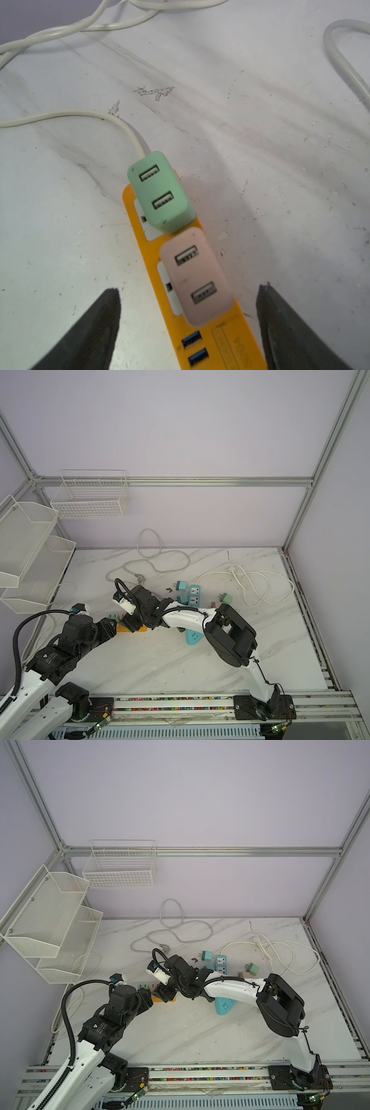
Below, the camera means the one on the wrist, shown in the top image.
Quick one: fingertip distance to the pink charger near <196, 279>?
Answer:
1.1 cm.
